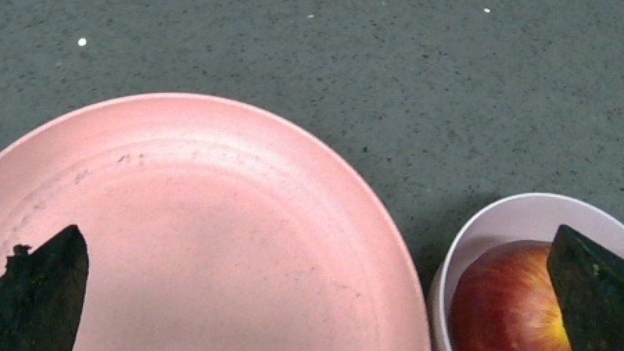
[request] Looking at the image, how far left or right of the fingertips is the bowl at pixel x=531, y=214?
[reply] For the fingers to line up with the bowl at pixel x=531, y=214, the hand should shift 0.120 m right.
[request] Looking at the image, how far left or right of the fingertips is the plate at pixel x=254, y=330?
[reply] For the fingers to line up with the plate, the hand should shift 0.013 m left.
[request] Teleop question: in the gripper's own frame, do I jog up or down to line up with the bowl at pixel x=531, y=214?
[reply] For pointing at the bowl at pixel x=531, y=214, the required vertical shift in the end effector's frame is down.
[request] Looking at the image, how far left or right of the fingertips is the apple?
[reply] For the fingers to line up with the apple, the hand should shift 0.086 m right.
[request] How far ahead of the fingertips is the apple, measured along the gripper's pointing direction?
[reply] Ignoring sideways offset, the apple is ahead of the fingertips along the gripper's axis by 0.072 m.
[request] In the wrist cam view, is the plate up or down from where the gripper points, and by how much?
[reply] For the arm to point straight at the plate, its up/down shift in the gripper's own frame is 0.132 m down.
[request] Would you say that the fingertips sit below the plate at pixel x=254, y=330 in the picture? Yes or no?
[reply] No.
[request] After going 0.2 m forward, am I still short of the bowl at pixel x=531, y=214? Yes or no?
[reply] no
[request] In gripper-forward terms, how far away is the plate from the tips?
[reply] The approach-axis offset between the TCP and the plate is 0.097 m.
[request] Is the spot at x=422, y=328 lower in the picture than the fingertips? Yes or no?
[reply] Yes.
